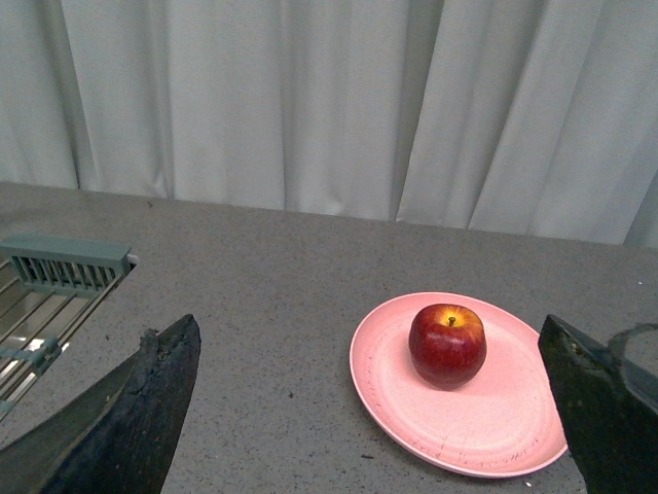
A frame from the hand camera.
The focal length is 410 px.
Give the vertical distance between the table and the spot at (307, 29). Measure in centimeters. It's 30.2cm up.
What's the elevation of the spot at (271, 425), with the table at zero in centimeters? It's 0.0cm up.
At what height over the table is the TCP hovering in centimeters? The tips are 27.6cm up.
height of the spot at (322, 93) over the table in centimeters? Its height is 21.2cm.
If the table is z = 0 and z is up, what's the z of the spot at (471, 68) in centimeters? It's 26.6cm up.
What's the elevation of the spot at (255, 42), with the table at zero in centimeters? It's 28.1cm up.
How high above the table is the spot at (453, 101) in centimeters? It's 21.8cm up.
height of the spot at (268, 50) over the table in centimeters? Its height is 27.1cm.
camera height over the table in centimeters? It's 34.5cm up.
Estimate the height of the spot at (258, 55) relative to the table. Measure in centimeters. It's 26.4cm up.
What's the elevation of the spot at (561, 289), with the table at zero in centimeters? It's 0.0cm up.
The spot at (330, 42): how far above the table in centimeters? It's 28.7cm up.
